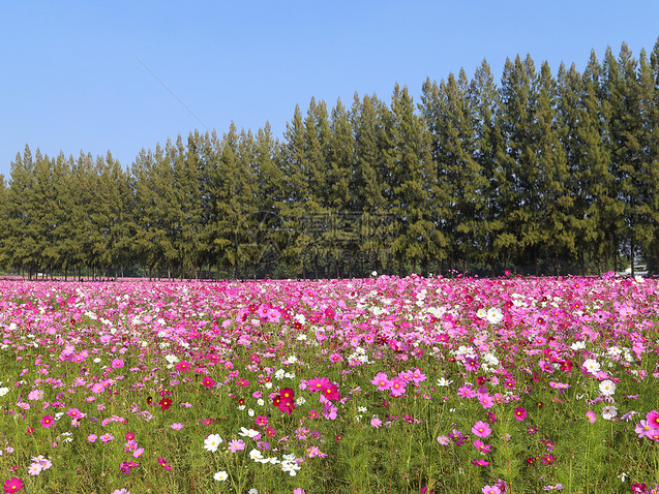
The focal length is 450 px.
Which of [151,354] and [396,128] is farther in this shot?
[396,128]

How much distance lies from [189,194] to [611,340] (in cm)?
4155

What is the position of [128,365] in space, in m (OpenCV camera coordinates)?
(-2.48, 1.46, 5.54)

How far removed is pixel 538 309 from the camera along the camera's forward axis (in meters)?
5.47

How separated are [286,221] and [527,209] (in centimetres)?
1832

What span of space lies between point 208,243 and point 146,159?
1542cm

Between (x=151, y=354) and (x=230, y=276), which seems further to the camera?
(x=230, y=276)

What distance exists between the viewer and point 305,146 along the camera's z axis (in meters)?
38.5

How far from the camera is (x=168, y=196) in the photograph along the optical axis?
43.0 metres

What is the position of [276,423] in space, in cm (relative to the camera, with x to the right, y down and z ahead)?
(-45, 148, 383)

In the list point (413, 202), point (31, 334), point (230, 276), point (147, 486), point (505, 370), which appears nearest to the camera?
point (147, 486)

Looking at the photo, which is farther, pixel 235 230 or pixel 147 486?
pixel 235 230

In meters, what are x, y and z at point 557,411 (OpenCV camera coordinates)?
(1.78, 1.29, 3.63)

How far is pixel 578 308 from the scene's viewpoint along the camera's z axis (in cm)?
520

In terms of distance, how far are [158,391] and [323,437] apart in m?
1.93

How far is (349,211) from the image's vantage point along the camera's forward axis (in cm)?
3686

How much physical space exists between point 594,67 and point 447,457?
125 feet

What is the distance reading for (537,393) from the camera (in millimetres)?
4127

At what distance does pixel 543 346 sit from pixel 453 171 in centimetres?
3148

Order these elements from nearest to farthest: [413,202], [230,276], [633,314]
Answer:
[633,314], [413,202], [230,276]

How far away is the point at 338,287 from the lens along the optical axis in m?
9.27

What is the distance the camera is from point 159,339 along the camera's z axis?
5.36m

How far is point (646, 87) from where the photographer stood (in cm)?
3132
